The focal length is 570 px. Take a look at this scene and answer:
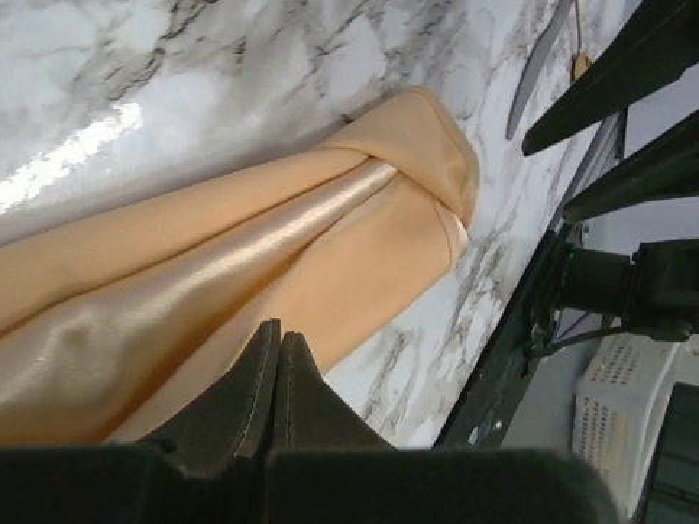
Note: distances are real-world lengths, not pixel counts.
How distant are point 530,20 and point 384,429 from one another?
28.4cm

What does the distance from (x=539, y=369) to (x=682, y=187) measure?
1.461 feet

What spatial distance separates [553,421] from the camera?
2.505ft

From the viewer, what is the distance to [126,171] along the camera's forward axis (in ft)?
0.452

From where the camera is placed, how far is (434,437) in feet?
1.240

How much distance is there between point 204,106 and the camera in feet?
0.511

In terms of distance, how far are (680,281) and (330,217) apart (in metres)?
0.438

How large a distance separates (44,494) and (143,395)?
0.379 ft

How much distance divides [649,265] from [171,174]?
504mm

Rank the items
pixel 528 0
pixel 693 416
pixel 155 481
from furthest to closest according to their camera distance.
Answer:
pixel 693 416
pixel 528 0
pixel 155 481

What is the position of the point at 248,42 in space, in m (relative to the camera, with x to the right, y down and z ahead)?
(-0.030, -0.065, 0.166)

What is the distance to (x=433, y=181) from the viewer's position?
224mm

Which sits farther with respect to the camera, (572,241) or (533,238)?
(572,241)

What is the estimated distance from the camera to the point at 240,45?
16.4 cm

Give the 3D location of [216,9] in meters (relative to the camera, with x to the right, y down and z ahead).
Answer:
(-0.036, -0.069, 0.153)

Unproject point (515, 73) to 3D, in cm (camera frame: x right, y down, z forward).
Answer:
(10.9, -12.4, 38.2)

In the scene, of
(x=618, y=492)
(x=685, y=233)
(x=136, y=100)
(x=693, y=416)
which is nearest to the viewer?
(x=136, y=100)

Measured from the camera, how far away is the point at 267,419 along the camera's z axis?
8.7cm

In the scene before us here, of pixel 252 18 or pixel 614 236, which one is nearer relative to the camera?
pixel 252 18

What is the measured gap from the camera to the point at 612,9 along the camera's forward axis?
24.31 inches

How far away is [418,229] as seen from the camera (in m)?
0.235

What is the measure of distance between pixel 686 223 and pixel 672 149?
735mm

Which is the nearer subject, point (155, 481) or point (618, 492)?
point (155, 481)
